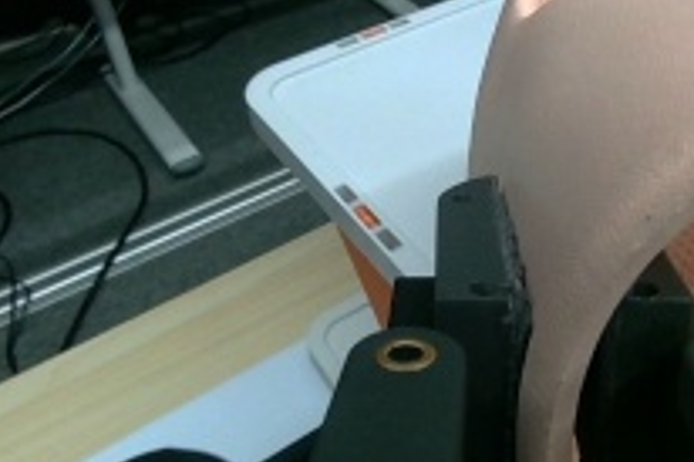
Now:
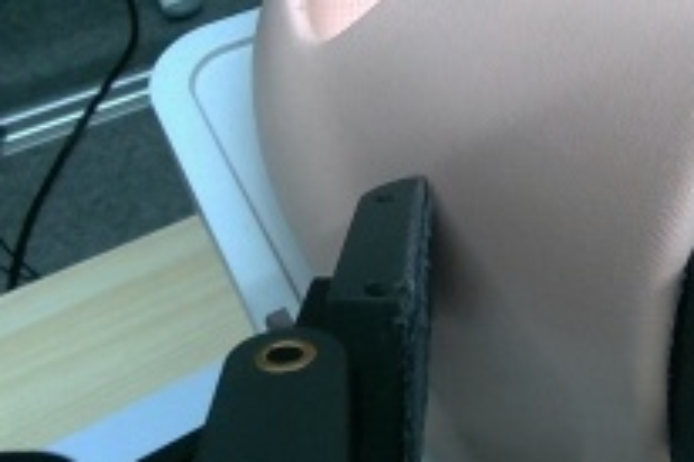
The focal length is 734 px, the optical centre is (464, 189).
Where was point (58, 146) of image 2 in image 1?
[80, 299]
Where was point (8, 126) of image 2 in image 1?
[33, 285]
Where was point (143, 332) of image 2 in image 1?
[211, 348]
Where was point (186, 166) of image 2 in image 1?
[276, 129]
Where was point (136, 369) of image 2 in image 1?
[209, 374]
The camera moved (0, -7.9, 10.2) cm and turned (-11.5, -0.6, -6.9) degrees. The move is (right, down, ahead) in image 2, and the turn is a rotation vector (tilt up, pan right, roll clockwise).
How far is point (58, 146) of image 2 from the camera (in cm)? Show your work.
In image 1: (80, 299)
Lens distortion: small
With the camera's turn undone = (80, 299) rotated by (11.5, 0.6, 6.9) degrees = (90, 105)
Shift in y = 105 - 146 = -41 px
Pixels from centre = 105 - 189 = -84 px
Depth = (focal length × move down - pixels from centre × move ahead) / shift = (734 × (-7.9) - (-84) × 10.2) / (-41) = (-5798.6 - (-856.8)) / (-41) = -4941.8 / (-41) = 120.5 cm
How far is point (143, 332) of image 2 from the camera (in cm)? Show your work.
In image 1: (211, 348)
Lens distortion: small
With the camera's turn undone = (211, 348) rotated by (11.5, 0.6, 6.9) degrees = (216, 168)
Shift in y = 168 - 332 = -164 px
Pixels from centre = 168 - 189 = -21 px
Depth = (focal length × move down - pixels from centre × move ahead) / shift = (734 × (-7.9) - (-21) × 10.2) / (-164) = (-5798.6 - (-214.2)) / (-164) = -5584.4 / (-164) = 34.1 cm
